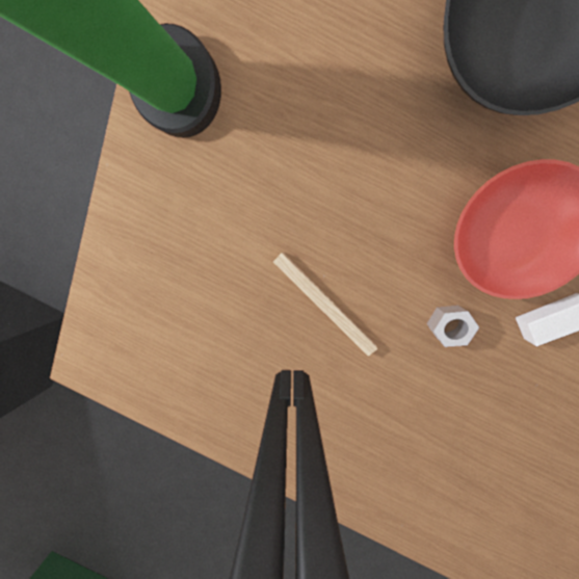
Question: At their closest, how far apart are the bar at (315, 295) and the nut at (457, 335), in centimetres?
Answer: 6.2 cm

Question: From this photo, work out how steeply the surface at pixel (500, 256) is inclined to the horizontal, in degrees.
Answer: 0°

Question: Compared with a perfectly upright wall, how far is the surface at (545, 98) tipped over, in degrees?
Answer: 41°

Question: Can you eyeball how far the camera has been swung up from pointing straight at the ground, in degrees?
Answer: 17°

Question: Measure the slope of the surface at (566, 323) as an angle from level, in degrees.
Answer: 0°

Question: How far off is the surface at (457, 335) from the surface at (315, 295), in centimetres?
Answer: 16.2 cm

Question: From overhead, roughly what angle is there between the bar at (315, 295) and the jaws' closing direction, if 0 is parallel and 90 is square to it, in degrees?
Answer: 44°

